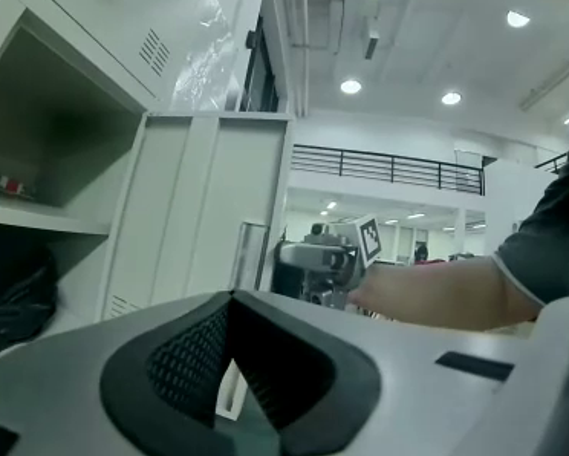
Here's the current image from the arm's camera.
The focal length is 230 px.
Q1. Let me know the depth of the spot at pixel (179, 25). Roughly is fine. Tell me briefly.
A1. Close to 31 cm.

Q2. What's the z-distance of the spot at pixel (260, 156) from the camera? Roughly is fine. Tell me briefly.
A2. About 31 cm.

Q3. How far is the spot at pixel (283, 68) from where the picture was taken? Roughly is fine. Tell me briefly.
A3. Approximately 435 cm.

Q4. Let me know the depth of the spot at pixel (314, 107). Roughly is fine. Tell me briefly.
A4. Somewhere near 647 cm.

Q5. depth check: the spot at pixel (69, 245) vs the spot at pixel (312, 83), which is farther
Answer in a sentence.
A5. It would be the spot at pixel (312, 83).

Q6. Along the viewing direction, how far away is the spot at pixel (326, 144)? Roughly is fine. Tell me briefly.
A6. 636 cm or so.

